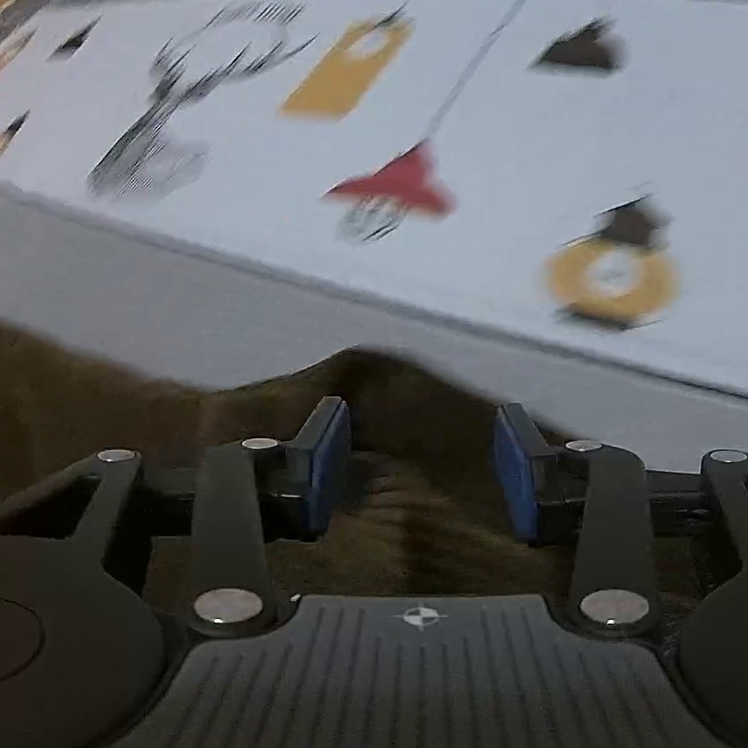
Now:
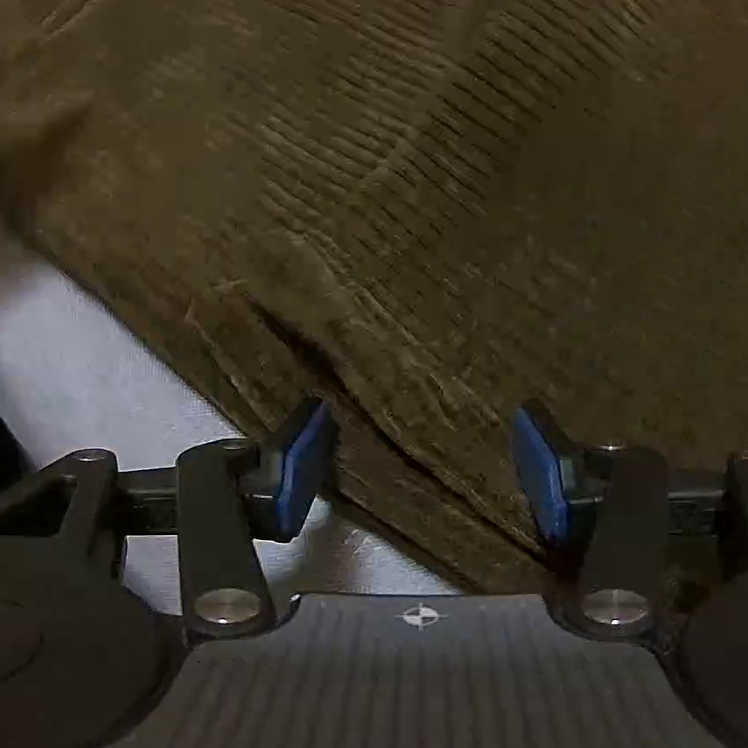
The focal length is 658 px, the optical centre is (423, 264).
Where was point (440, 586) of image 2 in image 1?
out of view
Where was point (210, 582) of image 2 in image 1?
on the gripper
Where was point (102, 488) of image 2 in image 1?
on the gripper
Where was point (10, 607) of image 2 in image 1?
on the gripper
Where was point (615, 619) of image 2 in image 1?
on the gripper
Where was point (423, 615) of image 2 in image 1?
on the gripper
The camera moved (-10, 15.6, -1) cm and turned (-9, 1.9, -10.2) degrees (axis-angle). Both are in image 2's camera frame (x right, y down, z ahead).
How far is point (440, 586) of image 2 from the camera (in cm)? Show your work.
In image 1: out of view, so can't triangulate
Estimated depth ≈ 13.8 cm
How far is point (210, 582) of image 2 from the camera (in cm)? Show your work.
In image 1: it moves with the camera, so can't triangulate
Estimated depth ≈ 6.1 cm
